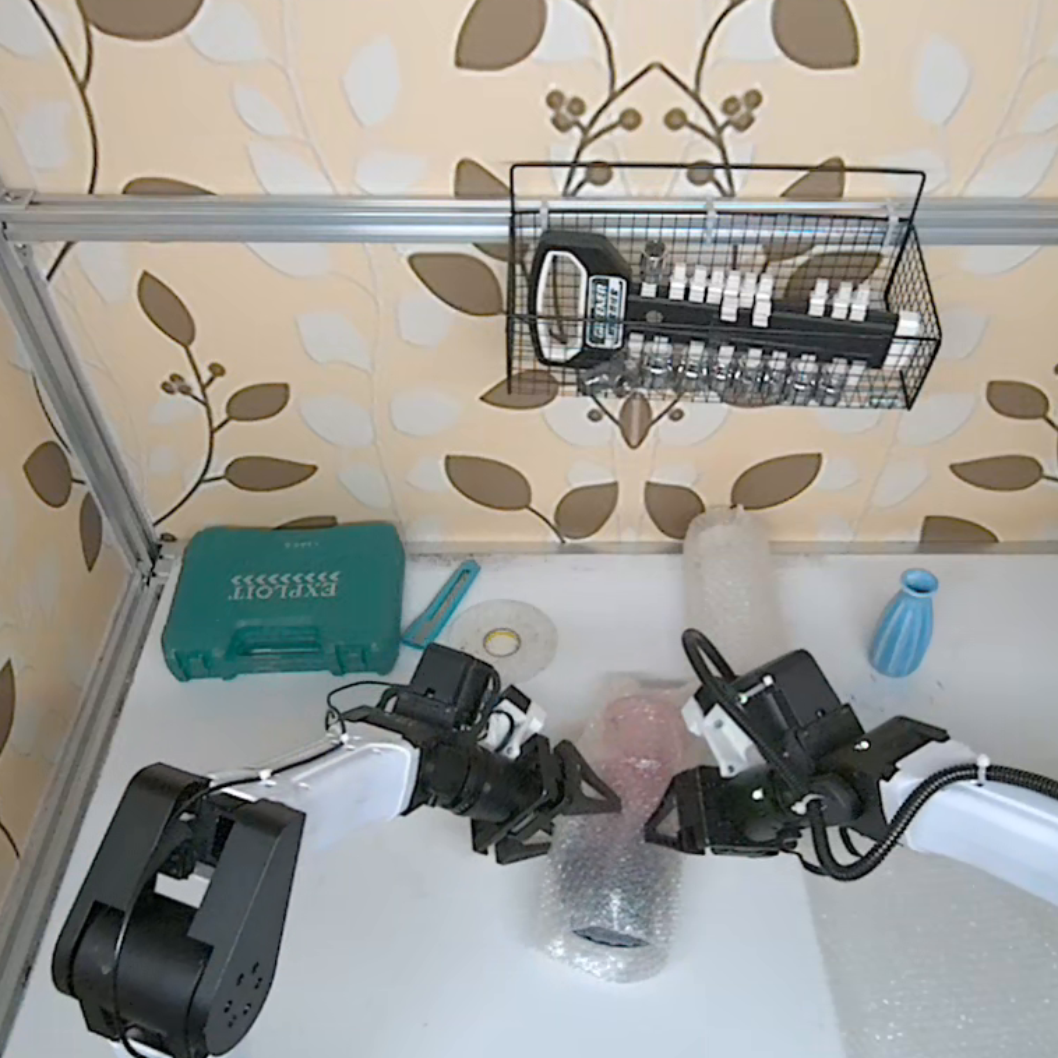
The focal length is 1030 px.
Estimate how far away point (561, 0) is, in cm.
81.2
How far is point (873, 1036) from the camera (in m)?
0.865
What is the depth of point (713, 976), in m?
0.899
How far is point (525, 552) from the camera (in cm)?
123.0
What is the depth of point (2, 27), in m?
0.831
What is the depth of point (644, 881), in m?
0.848
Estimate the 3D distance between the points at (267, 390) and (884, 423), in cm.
66.9
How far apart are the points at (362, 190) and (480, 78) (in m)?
0.148
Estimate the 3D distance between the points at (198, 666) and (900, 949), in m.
0.747
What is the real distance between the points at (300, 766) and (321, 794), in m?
0.030
